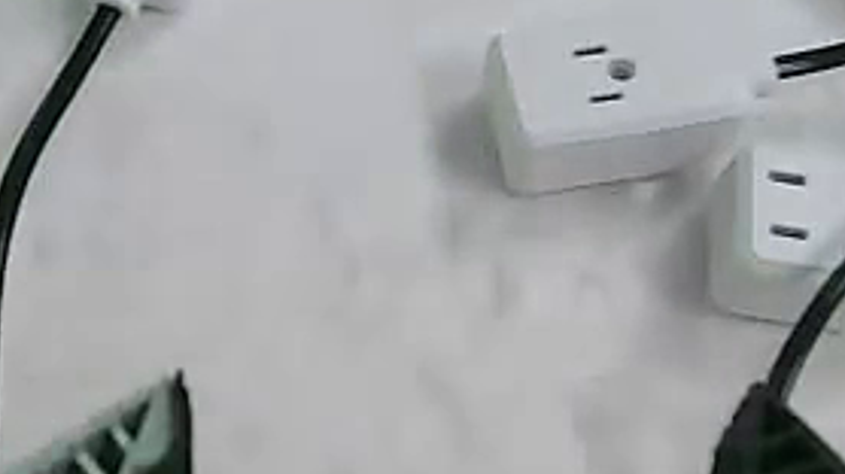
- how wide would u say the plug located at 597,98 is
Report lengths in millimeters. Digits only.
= 31
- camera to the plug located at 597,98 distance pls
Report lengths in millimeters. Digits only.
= 276
